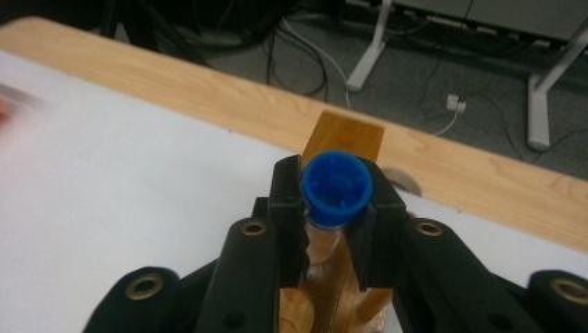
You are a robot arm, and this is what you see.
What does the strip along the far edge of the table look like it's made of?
It looks like light-coloured wood, or a wood-effect finish.
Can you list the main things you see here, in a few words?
Black gripper, capped tube, wooden rack, table, cables
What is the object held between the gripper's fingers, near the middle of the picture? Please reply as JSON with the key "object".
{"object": "clear tube with a blue cap"}
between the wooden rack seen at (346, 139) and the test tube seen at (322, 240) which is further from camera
The wooden rack.
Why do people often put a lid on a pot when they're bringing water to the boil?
The lid traps heat and steam, so the water boils sooner and less energy is wasted.
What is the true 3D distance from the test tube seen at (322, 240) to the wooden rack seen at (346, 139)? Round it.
Approx. 3 inches.
